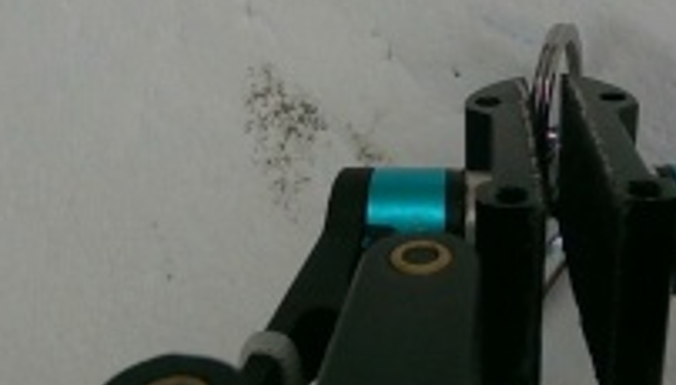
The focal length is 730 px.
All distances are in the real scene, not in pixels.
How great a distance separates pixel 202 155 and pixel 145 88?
0.070 feet

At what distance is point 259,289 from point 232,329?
0.011 m

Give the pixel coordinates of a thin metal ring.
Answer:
(557, 58)

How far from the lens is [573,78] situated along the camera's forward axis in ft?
0.345

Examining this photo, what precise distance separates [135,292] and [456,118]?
0.275 ft

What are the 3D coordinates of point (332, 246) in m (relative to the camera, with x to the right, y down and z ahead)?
(0.000, 0.006, 0.085)

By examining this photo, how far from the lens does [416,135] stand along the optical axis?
13.6 cm

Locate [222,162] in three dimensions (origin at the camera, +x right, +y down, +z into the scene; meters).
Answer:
(-0.023, -0.007, 0.159)

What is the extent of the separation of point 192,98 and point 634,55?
93 millimetres

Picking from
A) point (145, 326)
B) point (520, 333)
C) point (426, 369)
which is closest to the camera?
point (426, 369)

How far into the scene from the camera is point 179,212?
0.165 metres

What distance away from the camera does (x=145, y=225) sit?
0.170 m

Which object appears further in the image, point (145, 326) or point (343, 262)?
point (145, 326)

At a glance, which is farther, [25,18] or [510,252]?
[25,18]

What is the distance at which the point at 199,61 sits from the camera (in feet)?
0.526

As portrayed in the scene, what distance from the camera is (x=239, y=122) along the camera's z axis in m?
0.156

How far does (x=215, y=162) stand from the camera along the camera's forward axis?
15.9cm

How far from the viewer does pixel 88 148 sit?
177 mm
